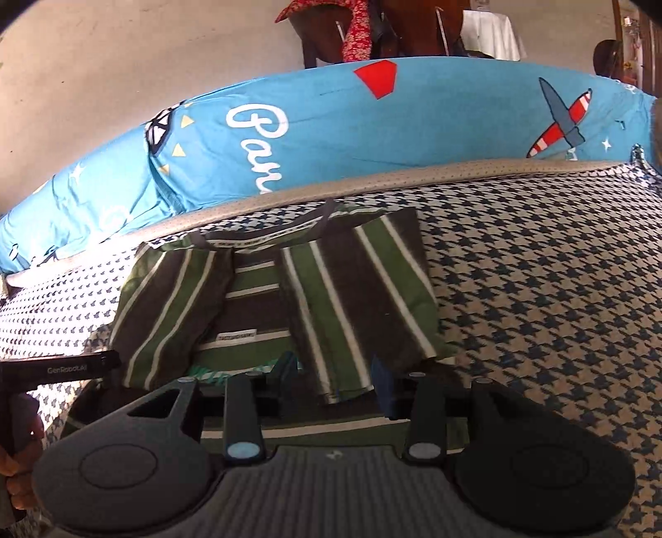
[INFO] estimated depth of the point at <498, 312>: 22.2 centimetres
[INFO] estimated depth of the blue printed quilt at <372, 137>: 36.9 centimetres
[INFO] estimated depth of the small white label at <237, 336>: 25.2 centimetres
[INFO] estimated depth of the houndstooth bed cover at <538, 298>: 21.9 centimetres
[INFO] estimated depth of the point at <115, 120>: 74.7 centimetres
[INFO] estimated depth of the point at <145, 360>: 24.3 centimetres
